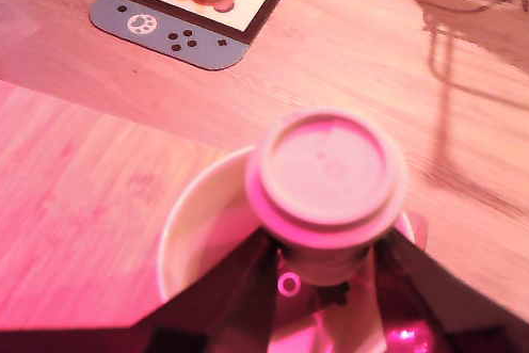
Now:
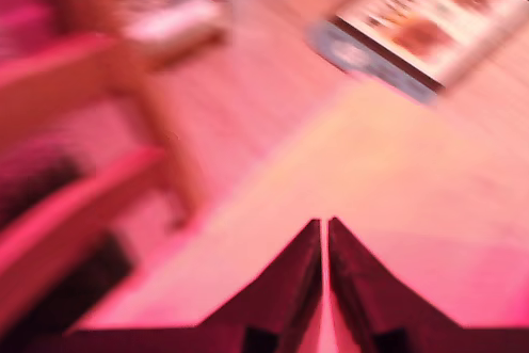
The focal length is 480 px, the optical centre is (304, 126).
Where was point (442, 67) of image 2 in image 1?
[246, 15]
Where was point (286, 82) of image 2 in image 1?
[77, 75]
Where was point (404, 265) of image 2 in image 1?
hidden
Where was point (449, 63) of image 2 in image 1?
[251, 8]
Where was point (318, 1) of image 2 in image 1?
out of view
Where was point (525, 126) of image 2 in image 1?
[338, 54]
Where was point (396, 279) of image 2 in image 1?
on the gripper
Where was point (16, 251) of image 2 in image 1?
out of view
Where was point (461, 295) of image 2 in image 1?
out of view
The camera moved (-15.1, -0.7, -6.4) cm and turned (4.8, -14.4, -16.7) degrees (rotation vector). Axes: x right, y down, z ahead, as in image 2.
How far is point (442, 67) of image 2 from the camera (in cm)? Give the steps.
Match in image 1: (246, 15)
Lens distortion: small
Corrected for the turn = (246, 15) rotated by (-4.8, 14.4, 16.7) degrees = (394, 61)
Shift in x = 394 - 442 = -48 px
Pixels from centre = 394 - 304 = 90 px
Depth = (focal length * move right - pixels from centre * move ahead) / shift = (480 * (-15.1) - 90 * (-6.4)) / (-48) = (-7248 - (-576)) / (-48) = -6672 / (-48) = 139.0 cm
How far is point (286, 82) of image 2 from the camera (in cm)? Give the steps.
Match in image 1: (77, 75)
Lens distortion: small
Corrected for the turn = (77, 75) rotated by (-4.8, 14.4, 16.7) degrees = (227, 76)
Shift in x = 227 - 286 = -59 px
Pixels from centre = 227 - 304 = -77 px
Depth = (focal length * move right - pixels from centre * move ahead) / shift = (480 * (-15.1) - (-77) * (-6.4)) / (-59) = (-7248 - 492.8) / (-59) = -7740.8 / (-59) = 131.2 cm
